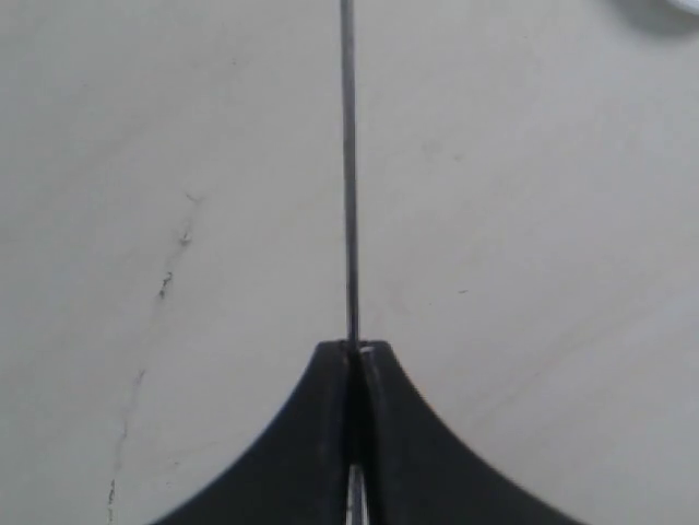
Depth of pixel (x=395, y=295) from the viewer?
26.7 cm
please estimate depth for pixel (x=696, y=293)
25.8 cm
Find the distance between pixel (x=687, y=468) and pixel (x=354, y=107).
23.9 cm
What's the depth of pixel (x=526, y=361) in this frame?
26.5 cm
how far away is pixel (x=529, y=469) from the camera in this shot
26.8 cm
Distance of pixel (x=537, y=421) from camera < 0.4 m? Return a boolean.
true
